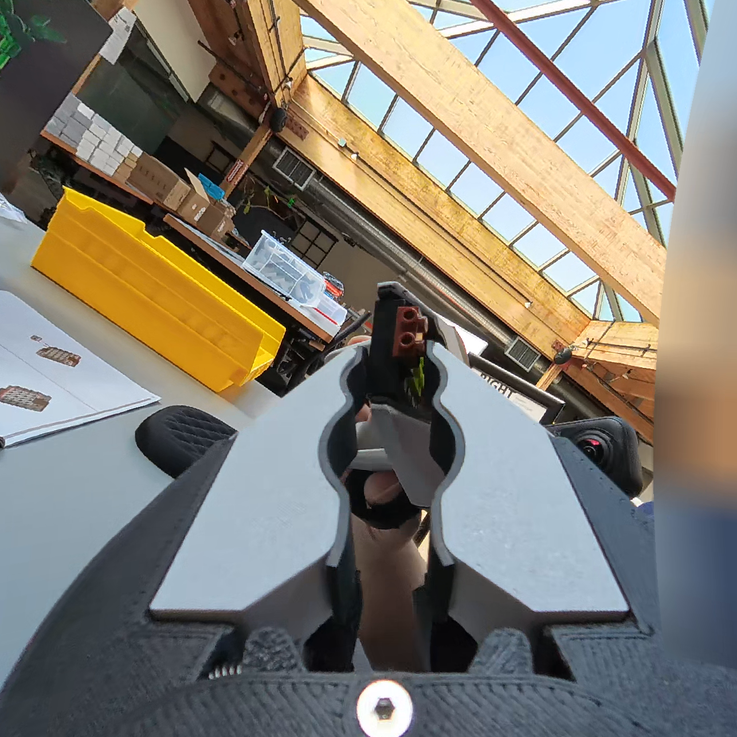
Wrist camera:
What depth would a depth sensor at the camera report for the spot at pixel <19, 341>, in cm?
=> 40.8 cm
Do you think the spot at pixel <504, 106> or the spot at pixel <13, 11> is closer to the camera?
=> the spot at pixel <13, 11>
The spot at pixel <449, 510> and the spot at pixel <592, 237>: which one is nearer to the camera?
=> the spot at pixel <449, 510>
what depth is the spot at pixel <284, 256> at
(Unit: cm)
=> 211.7 cm
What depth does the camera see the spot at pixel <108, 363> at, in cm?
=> 48.4 cm
